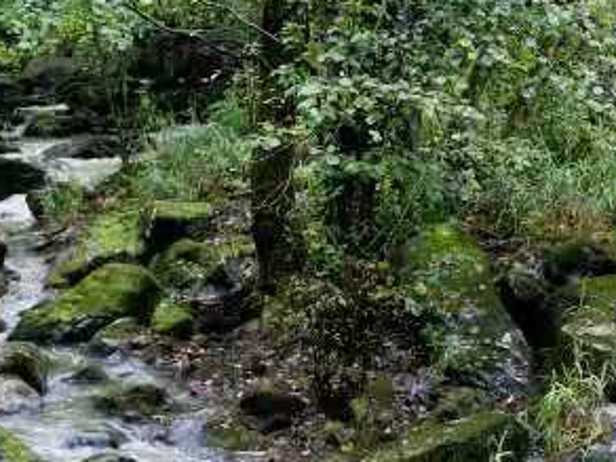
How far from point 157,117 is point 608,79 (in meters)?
9.18

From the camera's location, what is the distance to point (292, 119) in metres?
10.1

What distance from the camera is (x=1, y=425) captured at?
31.9ft

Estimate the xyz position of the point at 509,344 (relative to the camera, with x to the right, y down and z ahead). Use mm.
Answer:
(1552, 875, 9744)

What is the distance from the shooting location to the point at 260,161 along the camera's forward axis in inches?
414

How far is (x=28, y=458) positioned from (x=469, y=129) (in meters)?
3.73

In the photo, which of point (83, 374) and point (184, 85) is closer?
point (83, 374)

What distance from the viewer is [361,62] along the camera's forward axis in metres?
7.97

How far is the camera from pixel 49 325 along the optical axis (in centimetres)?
1177

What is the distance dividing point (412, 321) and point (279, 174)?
6.01 ft

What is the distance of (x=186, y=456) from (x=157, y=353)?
2116 millimetres

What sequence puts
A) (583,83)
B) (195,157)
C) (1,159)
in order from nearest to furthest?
(583,83) < (195,157) < (1,159)

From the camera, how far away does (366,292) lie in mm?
9404

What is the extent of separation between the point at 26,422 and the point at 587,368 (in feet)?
14.0

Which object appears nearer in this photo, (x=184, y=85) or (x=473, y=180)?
(x=473, y=180)

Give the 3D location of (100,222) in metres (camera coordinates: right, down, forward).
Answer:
(-2.28, -0.08, 14.28)

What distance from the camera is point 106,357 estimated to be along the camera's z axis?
1129cm

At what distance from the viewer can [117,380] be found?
10.6 metres

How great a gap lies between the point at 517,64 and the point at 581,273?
3.38 metres

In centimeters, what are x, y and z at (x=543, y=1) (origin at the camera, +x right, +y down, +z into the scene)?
(138, -134, 756)

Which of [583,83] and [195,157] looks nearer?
[583,83]

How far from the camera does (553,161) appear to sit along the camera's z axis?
11.8m

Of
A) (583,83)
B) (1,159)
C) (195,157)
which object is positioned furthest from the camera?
(1,159)
